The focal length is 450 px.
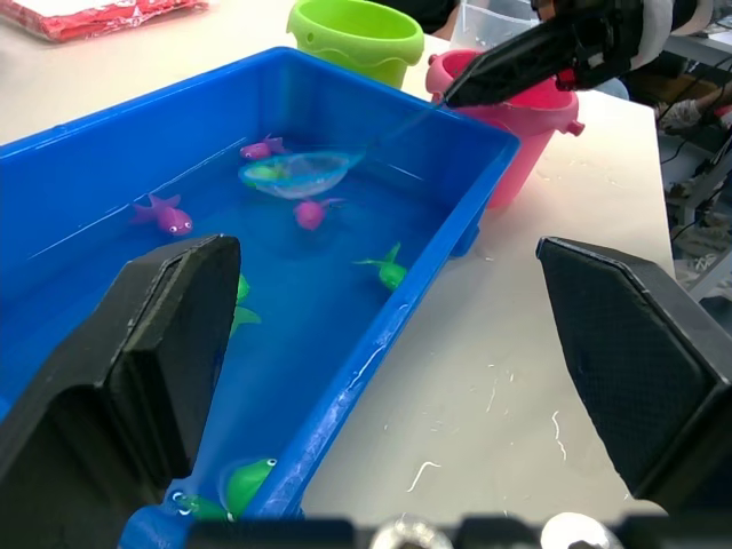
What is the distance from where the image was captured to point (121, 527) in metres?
0.062

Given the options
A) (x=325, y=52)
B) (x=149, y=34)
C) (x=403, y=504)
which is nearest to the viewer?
(x=403, y=504)

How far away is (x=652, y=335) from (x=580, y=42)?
23.8 centimetres

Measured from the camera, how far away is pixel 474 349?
0.255 metres

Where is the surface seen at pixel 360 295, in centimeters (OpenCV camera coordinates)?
(-0.2, 1.3, 25.4)

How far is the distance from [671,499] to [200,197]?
0.942 feet

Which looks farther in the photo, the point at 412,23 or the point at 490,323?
the point at 412,23

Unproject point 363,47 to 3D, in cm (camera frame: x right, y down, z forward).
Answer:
(-0.1, -16.3, 32.0)

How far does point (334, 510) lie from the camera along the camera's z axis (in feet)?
0.585

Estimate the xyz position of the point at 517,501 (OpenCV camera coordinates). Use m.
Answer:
(0.068, 0.102, 0.197)

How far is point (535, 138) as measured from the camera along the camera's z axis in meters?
0.280

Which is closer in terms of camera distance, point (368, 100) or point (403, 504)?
point (403, 504)

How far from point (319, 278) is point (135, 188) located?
11.8cm

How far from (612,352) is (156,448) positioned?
71 millimetres

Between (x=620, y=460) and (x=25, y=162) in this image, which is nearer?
(x=620, y=460)

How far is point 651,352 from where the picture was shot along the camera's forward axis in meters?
0.063

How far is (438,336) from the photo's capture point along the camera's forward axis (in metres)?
0.254

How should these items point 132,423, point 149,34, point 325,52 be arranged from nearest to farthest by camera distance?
point 132,423
point 325,52
point 149,34

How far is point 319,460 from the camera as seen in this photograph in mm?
126

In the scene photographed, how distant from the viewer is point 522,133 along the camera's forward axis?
0.892ft

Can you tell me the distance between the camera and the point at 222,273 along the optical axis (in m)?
0.084

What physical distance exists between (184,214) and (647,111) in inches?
24.41

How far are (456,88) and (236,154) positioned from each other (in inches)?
6.34
